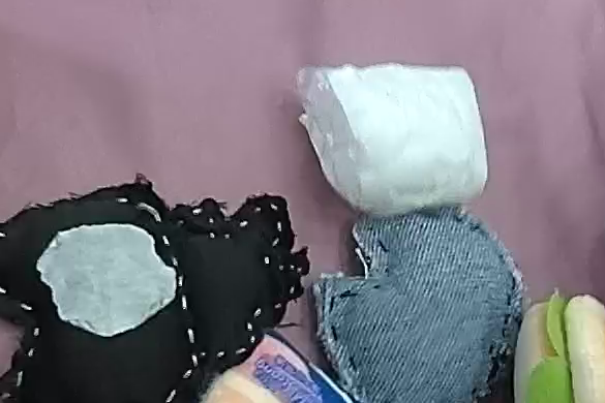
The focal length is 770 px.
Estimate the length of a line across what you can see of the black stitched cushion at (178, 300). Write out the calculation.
Real span ≈ 6.2 cm
Opposite edges: (20, 341), (306, 268)
Apparent span = √((306 − 20)² + (341 − 268)²) = 295 px
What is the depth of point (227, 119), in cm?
19.5
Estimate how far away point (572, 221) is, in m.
0.218
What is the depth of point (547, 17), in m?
0.246
